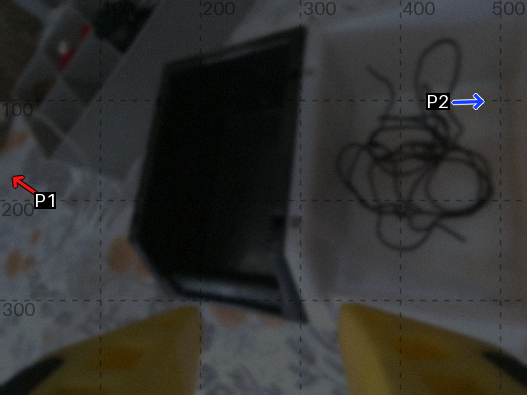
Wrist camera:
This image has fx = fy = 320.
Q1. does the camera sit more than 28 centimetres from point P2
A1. no

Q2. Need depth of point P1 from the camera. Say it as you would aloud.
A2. forty-nine centimetres

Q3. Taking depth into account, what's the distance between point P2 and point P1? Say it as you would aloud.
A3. sixty centimetres

